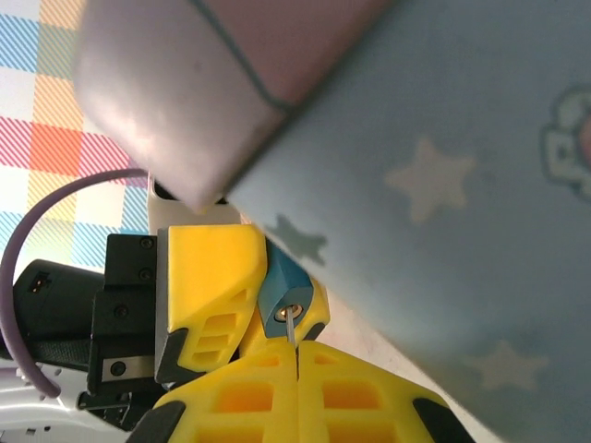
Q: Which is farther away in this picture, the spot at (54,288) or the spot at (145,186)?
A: The spot at (145,186)
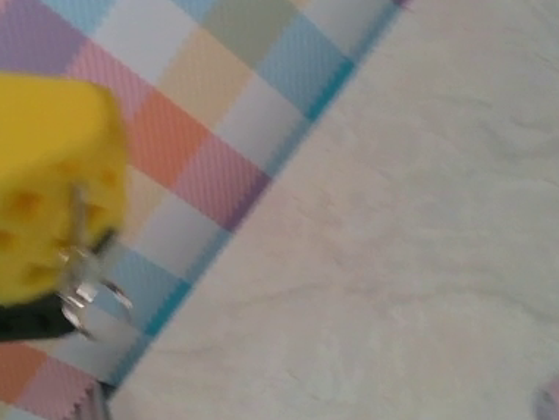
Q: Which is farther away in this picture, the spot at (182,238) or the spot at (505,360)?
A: The spot at (182,238)
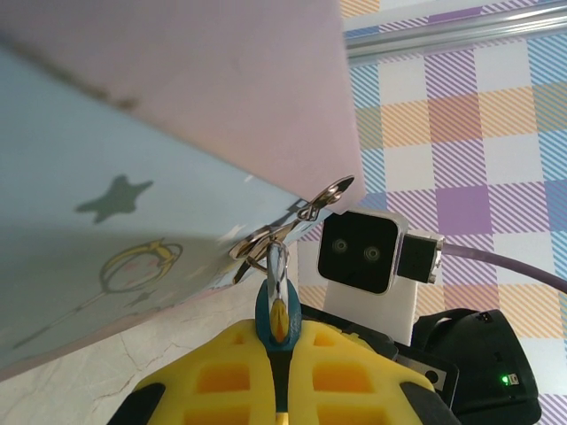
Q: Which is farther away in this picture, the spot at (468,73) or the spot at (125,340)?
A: The spot at (468,73)
